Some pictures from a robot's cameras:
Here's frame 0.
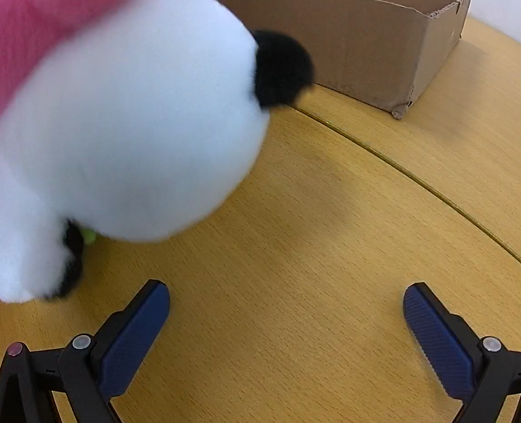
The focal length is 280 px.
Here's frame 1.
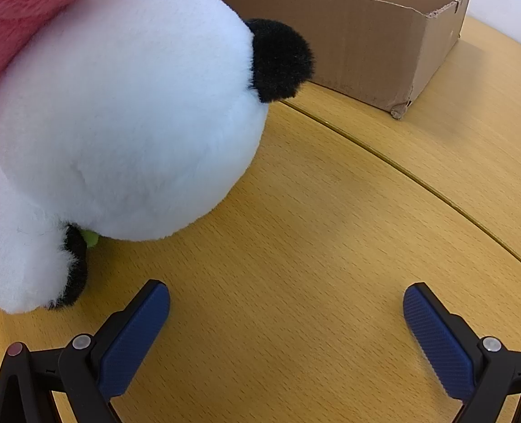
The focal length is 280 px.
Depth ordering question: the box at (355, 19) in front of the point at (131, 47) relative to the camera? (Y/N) N
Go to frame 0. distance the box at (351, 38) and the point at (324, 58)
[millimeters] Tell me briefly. About 32 mm.
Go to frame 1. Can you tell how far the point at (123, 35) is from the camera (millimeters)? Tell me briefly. 62 mm.
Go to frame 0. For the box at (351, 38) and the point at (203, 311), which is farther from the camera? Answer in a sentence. It would be the box at (351, 38).
